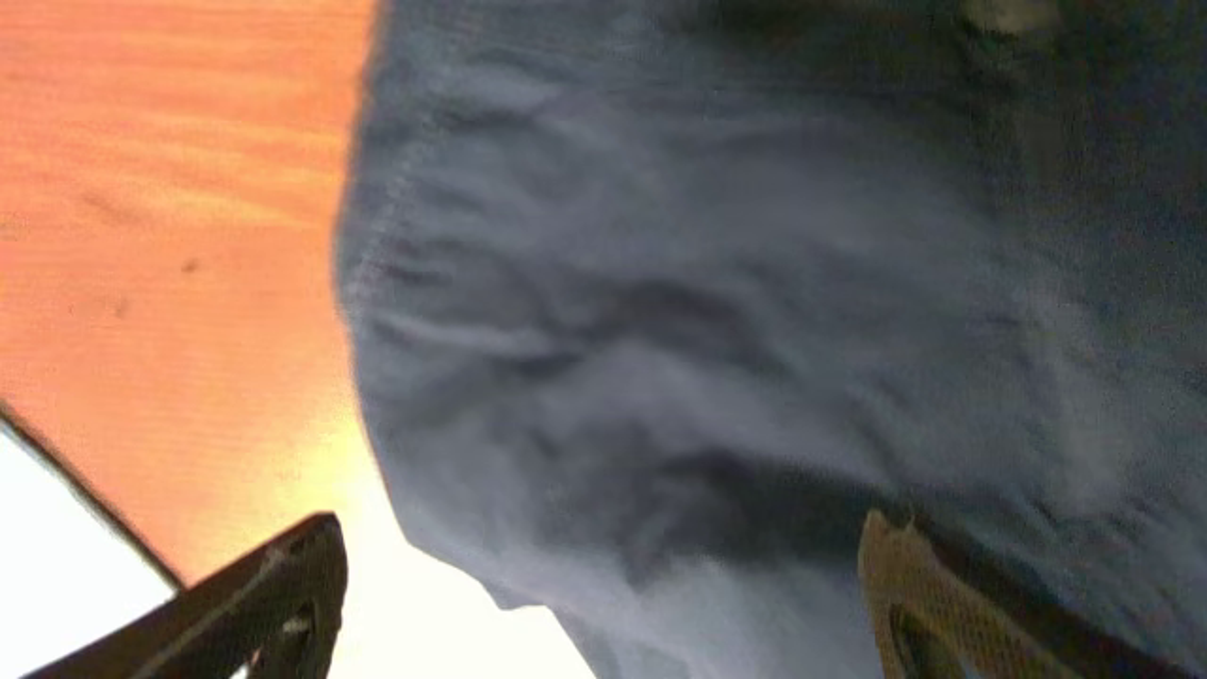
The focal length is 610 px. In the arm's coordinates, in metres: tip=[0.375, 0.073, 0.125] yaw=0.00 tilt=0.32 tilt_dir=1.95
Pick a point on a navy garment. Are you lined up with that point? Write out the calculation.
Navy garment: at (774, 283)
Spot straight below the gripper: (640, 399)
Offset right in the picture ≈ 0.043 m
Offset up in the picture ≈ 0.039 m
Picture right, in the arm's axes = (cos(yaw), sin(yaw)) = (cos(0.00), sin(0.00)) = (1.000, 0.000)
Picture up, in the arm's axes = (-sin(yaw), cos(yaw)) = (0.000, 1.000)
Move = offset right * picture right + offset up * picture up = 0.043 * (1.000, 0.000) + 0.039 * (0.000, 1.000) = (0.043, 0.039) m
Target = tip + move = (0.375, 0.073) + (0.043, 0.039) = (0.418, 0.112) m
Length of the move = sqrt(0.043^2 + 0.039^2) = 0.058 m
Lined up (within 0.02 m)? 0.058 >= 0.02, so no
